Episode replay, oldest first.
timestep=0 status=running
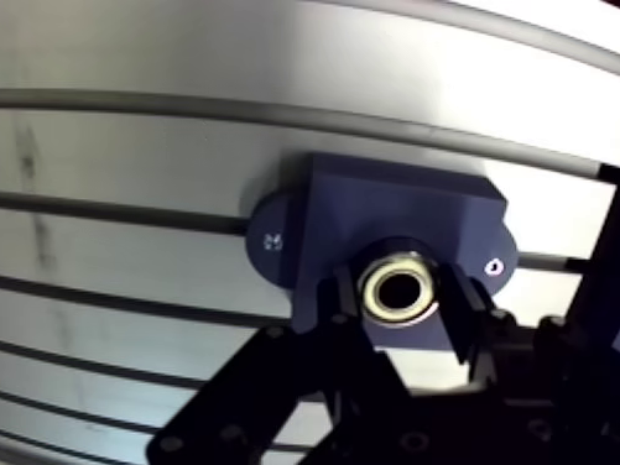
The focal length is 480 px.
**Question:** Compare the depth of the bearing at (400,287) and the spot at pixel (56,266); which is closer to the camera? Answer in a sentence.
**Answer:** The bearing at (400,287) is nearer.

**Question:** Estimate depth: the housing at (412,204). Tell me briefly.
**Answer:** 16.8 centimetres, roughly.

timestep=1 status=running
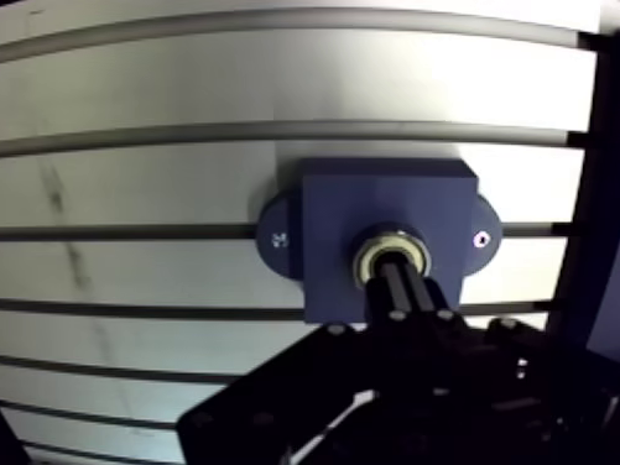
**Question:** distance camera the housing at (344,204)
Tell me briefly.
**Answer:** Approximately 19.7 centimetres.

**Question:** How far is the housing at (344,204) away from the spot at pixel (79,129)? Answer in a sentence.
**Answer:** That's roughly 13.1 centimetres.

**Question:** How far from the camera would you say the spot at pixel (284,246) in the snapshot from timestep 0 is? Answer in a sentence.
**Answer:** It's about 19.1 centimetres away.

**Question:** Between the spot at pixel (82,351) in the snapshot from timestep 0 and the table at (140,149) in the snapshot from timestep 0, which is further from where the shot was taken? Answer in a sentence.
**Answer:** The spot at pixel (82,351) in the snapshot from timestep 0, it's more distant.

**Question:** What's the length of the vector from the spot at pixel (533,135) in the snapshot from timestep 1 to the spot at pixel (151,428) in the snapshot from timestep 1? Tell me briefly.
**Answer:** Estimated: 30.4 centimetres.

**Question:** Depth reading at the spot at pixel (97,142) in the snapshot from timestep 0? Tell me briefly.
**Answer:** Maybe 18.2 centimetres.

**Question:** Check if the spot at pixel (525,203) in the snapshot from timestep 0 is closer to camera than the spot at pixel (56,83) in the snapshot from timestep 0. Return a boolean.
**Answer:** false

